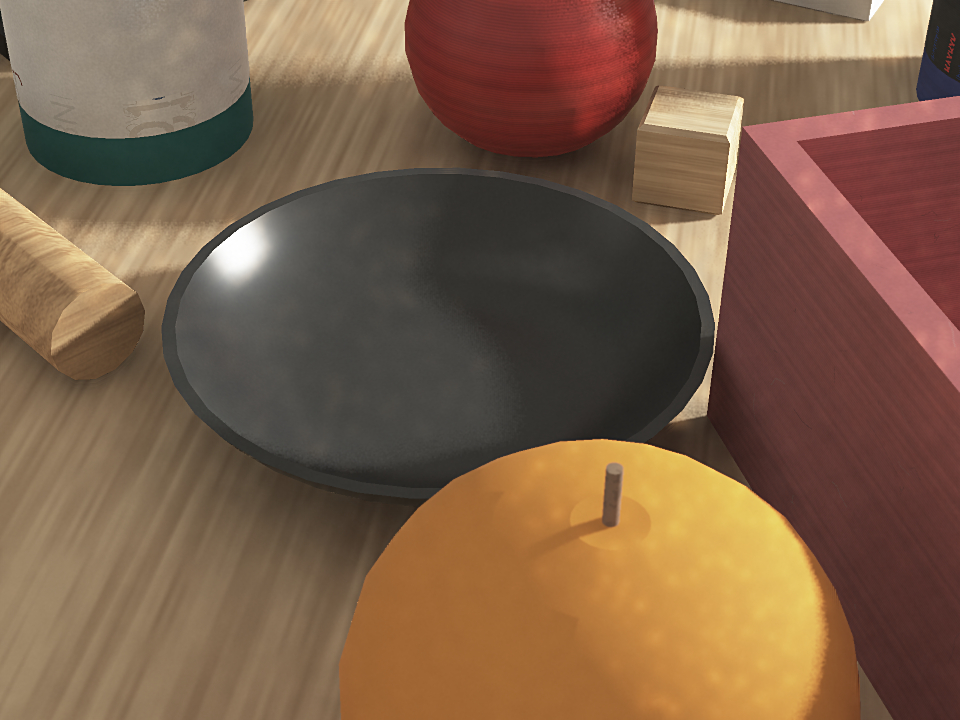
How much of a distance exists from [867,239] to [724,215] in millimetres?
144

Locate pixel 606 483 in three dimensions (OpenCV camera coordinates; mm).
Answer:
(18, 17, 228)

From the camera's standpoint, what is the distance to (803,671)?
228 mm

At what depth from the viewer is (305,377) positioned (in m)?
0.372

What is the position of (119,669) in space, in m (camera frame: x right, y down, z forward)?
(-0.069, 0.059, 0.308)

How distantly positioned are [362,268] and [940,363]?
17.3 cm

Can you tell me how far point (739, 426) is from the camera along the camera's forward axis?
0.350 meters

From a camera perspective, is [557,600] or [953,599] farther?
[953,599]

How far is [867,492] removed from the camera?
0.295m

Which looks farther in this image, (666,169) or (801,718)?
(666,169)

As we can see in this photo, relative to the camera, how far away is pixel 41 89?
432 millimetres

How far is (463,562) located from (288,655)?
90 millimetres

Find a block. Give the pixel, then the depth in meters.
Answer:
(687, 149), 0.423 meters

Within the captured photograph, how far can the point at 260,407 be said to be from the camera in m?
0.357

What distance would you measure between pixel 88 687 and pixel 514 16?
0.202 meters

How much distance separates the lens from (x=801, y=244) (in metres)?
0.305

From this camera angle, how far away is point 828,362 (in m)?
0.302

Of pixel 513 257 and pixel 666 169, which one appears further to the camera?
pixel 666 169
